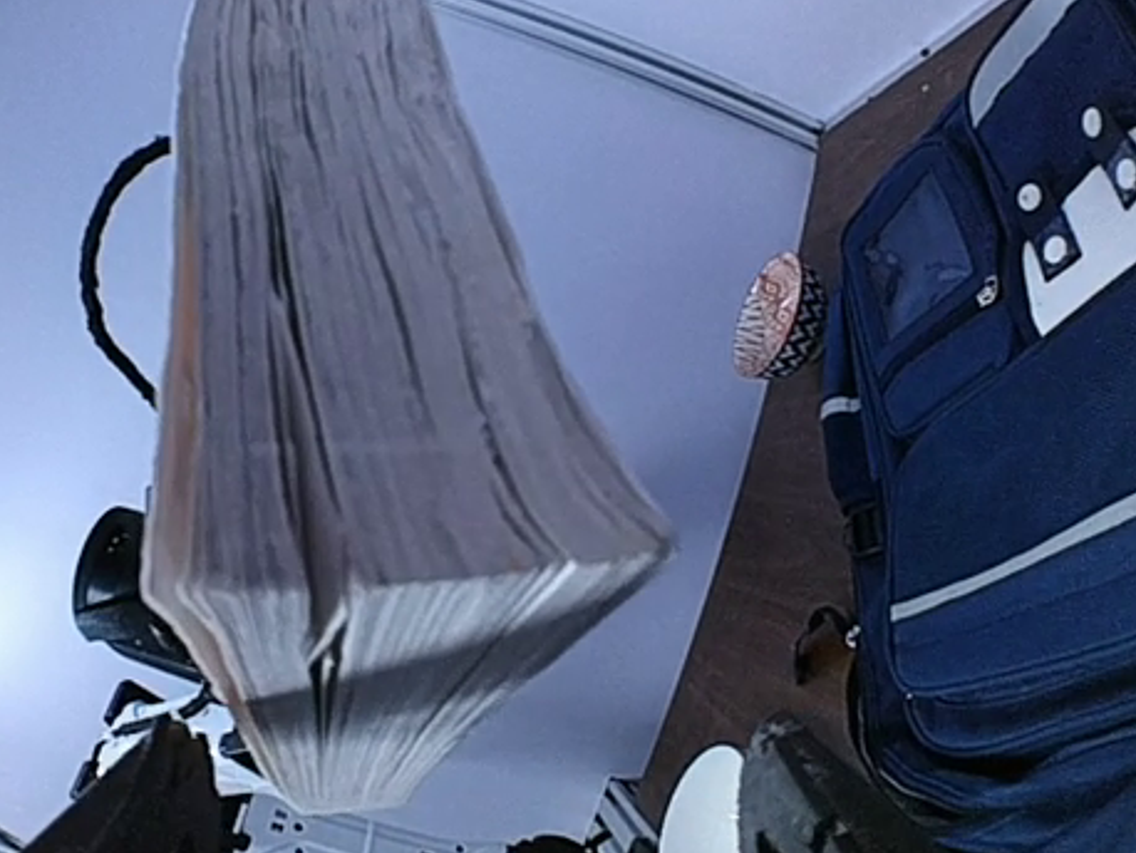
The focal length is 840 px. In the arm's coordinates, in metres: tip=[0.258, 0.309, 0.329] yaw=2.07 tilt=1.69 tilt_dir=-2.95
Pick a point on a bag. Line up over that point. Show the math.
Bag: at (1033, 402)
Spot straight below the gripper: (472, 767)
Offset right in the picture: about 0.086 m
Offset up in the picture: about 0.240 m
Picture right, in the arm's axes = (cos(yaw), sin(yaw)) = (cos(2.07), sin(2.07)) = (-0.479, 0.878)
Picture up, in the arm's axes = (-sin(yaw), cos(yaw)) = (-0.878, -0.479)
Move = offset right * picture right + offset up * picture up = 0.086 * (-0.479, 0.878) + 0.240 * (-0.878, -0.479) = (-0.252, -0.039) m
New position = tip + move = (0.258, 0.309) + (-0.252, -0.039) = (0.006, 0.270) m
Length of the move = sqrt((-0.252)^2 + (-0.039)^2) = 0.255 m
Lined up already (within 0.02 m)? 0.255 >= 0.02, so no
